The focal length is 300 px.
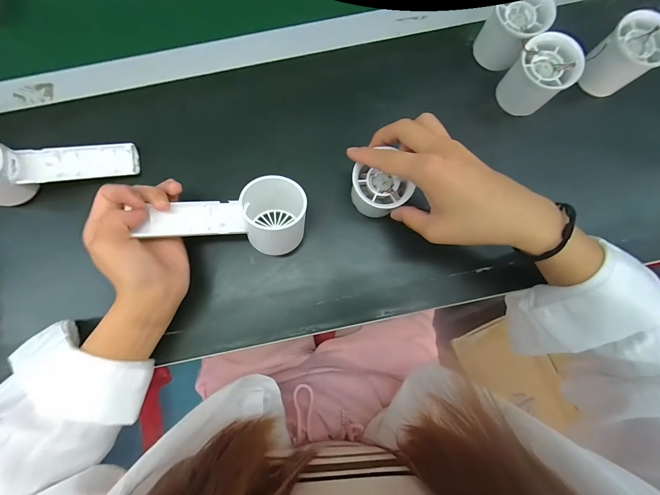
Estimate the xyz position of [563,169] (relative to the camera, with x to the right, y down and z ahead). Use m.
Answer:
(0.271, -0.091, 0.352)

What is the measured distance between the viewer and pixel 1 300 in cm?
32.5

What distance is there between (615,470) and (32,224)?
0.54m

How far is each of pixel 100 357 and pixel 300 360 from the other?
0.931 feet

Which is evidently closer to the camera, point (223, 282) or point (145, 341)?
point (145, 341)

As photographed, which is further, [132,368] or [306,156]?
[306,156]

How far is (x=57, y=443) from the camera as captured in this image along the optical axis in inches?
9.38

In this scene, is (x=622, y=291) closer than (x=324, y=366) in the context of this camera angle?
Yes

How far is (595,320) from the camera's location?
0.23 metres

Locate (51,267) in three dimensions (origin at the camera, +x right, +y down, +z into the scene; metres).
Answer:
(-0.320, 0.023, 0.349)

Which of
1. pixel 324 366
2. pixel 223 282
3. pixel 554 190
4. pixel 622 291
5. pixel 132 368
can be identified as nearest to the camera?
pixel 622 291

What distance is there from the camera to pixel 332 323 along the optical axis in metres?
0.31

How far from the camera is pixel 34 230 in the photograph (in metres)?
0.33

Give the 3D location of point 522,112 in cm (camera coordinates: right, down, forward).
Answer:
(20.9, -14.7, 32.9)

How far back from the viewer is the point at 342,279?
12.71 inches

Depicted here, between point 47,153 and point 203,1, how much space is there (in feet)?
1.59

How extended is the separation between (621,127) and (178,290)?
0.47 metres

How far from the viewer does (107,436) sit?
0.27m

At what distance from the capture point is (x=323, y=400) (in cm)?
37.2

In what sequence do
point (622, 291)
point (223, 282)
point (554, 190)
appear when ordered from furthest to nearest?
point (554, 190) > point (223, 282) > point (622, 291)

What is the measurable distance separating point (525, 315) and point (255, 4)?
2.469 feet

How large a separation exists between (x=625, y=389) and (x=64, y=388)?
438mm

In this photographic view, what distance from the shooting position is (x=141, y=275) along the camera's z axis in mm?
241
